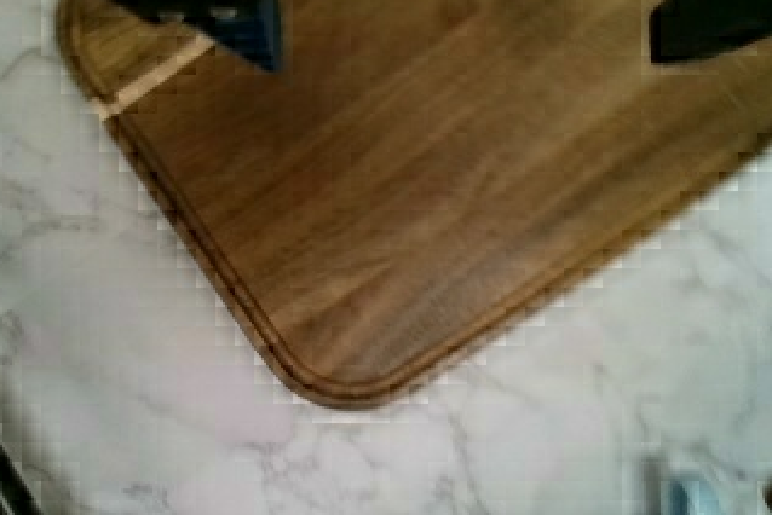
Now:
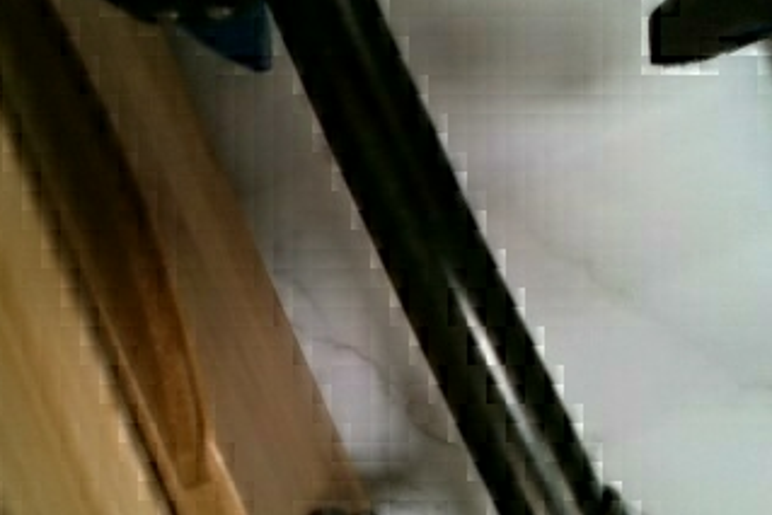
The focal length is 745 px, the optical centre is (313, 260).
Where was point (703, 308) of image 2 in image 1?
[202, 410]
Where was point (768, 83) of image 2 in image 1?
[211, 293]
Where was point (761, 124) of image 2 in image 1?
[211, 313]
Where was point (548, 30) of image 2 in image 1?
[103, 281]
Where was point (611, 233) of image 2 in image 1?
[152, 380]
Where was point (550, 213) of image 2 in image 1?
[121, 375]
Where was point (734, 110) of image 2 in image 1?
[198, 308]
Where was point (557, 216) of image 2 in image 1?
[125, 375]
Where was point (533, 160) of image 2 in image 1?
[108, 349]
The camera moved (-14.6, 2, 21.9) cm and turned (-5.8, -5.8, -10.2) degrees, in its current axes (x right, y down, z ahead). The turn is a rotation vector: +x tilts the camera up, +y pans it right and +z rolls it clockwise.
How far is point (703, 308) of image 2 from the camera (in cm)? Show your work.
Match in image 1: (202, 410)
Lens distortion: small
Corrected for the turn = (202, 410) rotated by (5.8, 5.8, 10.2) degrees = (261, 317)
Shift in x = 261 - 703 = -442 px
Pixels from centre = 261 - 313 = -52 px
Depth = (focal length × move right - pixels from centre × move ahead) / shift = (745 × (-14.6) - (-52) × 21.9) / (-442) = (-10877 - (-1138.8)) / (-442) = -9738.2 / (-442) = 22.0 cm
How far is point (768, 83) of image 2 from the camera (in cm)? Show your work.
Match in image 1: (211, 293)
Lens distortion: small
Corrected for the turn = (211, 293) rotated by (5.8, 5.8, 10.2) degrees = (289, 206)
Shift in x = 289 - 768 = -479 px
Pixels from centre = 289 - 313 = -24 px
Depth = (focal length × move right - pixels from centre × move ahead) / shift = (745 × (-14.6) - (-24) × 21.9) / (-479) = (-10877 - (-525.6)) / (-479) = -10351.4 / (-479) = 21.6 cm
